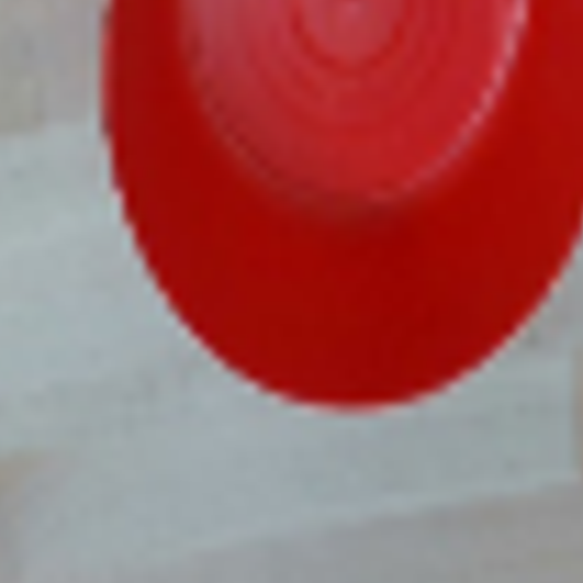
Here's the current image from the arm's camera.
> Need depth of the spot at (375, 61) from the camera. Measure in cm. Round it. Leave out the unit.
35
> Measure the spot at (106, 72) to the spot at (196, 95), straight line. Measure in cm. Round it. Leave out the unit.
4
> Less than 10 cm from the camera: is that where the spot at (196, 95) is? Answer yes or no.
No.
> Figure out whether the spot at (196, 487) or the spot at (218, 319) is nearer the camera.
spot at (218, 319)
